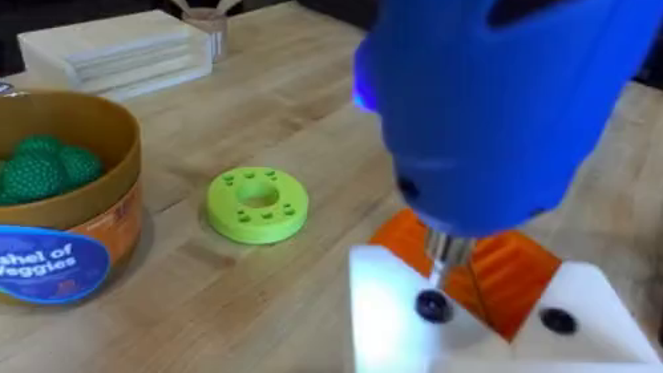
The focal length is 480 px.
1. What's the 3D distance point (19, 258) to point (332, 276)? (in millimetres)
211 millimeters
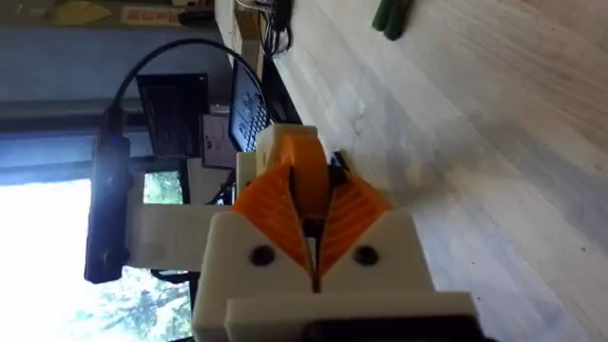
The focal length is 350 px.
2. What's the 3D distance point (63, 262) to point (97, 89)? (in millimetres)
1168 millimeters
